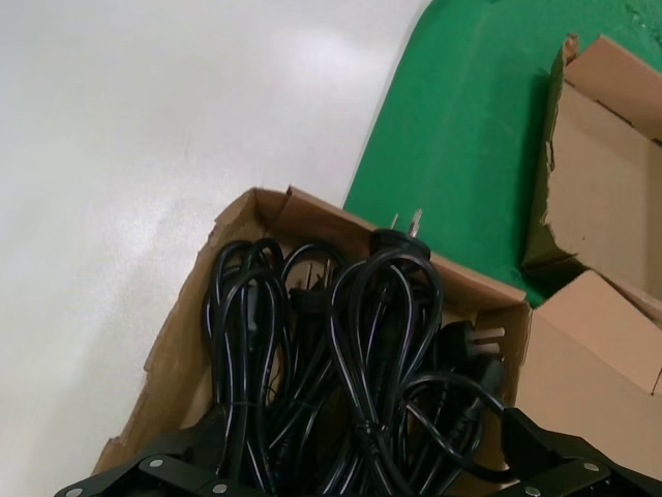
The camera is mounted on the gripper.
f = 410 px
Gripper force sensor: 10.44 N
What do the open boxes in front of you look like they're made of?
They look like they're made of brown cardboard.
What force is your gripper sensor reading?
My gripper force sensor is reading 10.44 N.
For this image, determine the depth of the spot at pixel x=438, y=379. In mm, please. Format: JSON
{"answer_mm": 222}
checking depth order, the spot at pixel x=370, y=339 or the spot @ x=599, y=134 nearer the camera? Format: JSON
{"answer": "spot at pixel x=370, y=339"}
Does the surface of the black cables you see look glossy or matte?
Glossy
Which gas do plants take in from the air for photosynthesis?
Carbon dioxide
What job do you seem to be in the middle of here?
I seem to be picking up or packing bundled black power cords in a box.
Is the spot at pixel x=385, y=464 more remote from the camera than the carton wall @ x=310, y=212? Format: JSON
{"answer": false}
